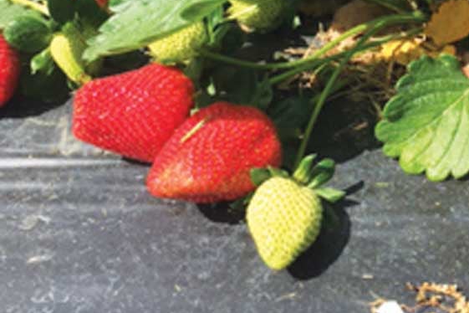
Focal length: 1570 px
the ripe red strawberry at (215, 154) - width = 31 mm
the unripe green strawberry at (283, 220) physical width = 24 mm
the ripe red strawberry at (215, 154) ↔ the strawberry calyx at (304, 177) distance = 31 mm
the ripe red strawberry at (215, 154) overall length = 47 mm
